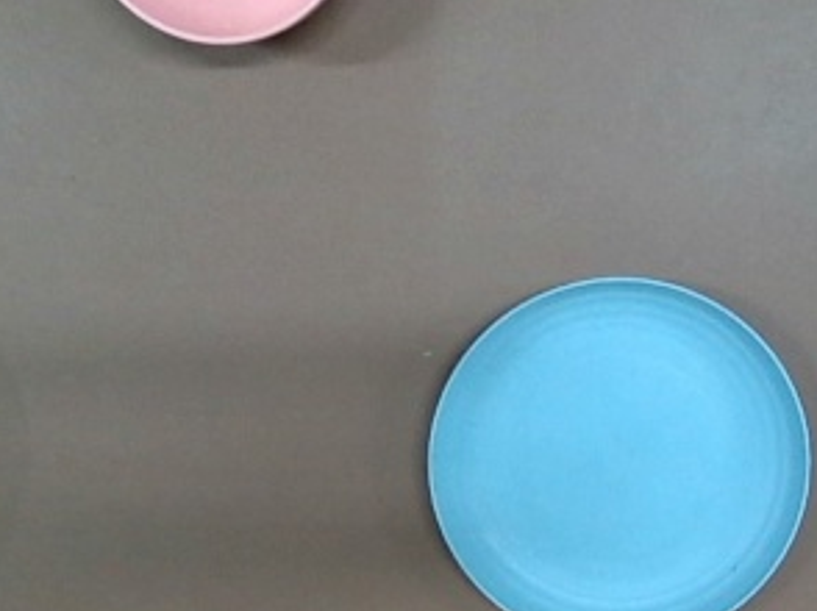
(1) Confirm or deny: the blue plate is wider than 0.1 meters. Write 1 for yes and 0 for no.
Solution: 1
(2) distance from camera to the blue plate?
Solution: Seen from the camera, the blue plate lies at a depth of 0.58 meters.
